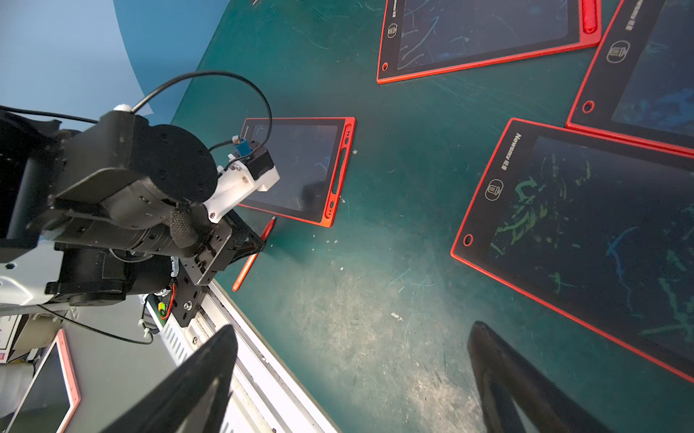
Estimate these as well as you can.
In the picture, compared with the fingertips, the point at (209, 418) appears lower.
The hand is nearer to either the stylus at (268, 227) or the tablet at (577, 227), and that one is the tablet.
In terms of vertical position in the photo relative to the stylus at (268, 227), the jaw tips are further down.
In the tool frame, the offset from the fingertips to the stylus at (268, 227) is 12.3 cm to the left, 10.1 cm down and 24.5 cm forward.
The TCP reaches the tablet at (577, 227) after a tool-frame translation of 19.1 cm to the right, 2.2 cm down and 11.7 cm forward.
